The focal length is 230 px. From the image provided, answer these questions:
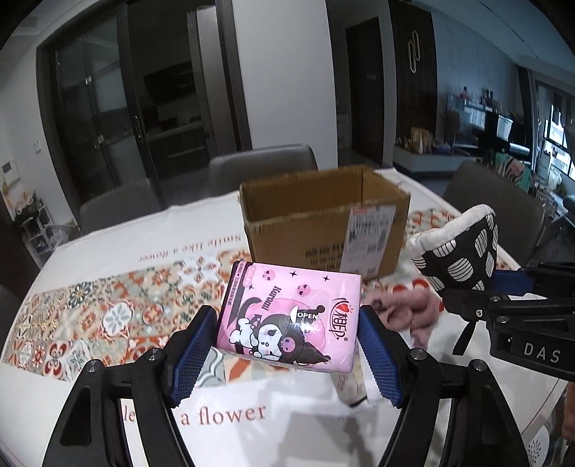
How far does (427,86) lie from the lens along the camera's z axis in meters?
1.978

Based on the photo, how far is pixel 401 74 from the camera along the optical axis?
1.891m

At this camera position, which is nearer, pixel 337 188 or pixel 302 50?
pixel 337 188

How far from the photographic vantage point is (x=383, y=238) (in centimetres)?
32.5

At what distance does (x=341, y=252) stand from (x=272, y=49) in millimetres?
1396

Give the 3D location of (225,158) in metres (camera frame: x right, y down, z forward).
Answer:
(-0.206, -0.255, 0.734)

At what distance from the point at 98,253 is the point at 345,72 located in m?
3.787

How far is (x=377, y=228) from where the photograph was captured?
1.020 feet

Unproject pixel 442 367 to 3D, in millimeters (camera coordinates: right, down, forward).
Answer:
(58, 49, 61)

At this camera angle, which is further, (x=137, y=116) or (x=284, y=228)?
(x=137, y=116)

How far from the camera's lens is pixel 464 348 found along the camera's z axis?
129 mm

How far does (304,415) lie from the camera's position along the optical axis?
0.209 m

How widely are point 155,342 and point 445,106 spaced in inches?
135.61

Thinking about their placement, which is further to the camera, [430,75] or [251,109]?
[430,75]

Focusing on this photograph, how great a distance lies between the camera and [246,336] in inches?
4.00

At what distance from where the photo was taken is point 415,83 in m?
1.955

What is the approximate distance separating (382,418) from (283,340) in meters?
0.222

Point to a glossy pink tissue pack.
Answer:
(290, 316)
